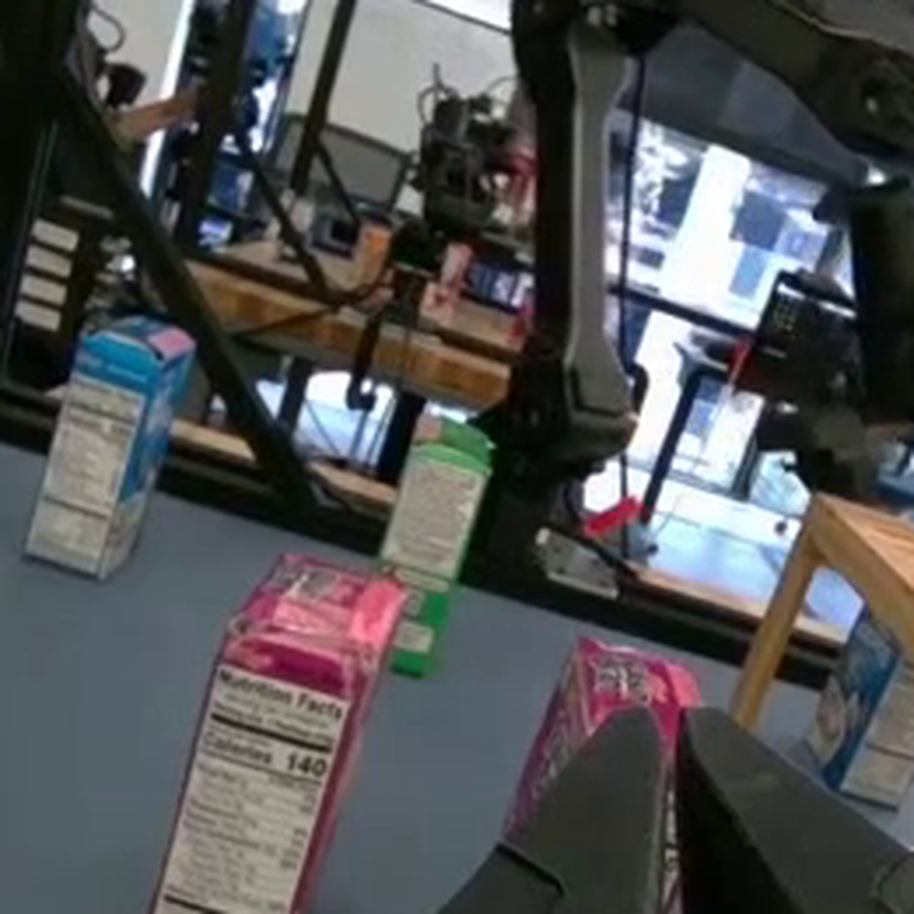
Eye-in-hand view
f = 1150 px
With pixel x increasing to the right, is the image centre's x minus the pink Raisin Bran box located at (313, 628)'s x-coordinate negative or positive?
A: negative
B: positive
B

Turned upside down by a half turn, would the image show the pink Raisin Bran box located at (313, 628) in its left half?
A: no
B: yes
A

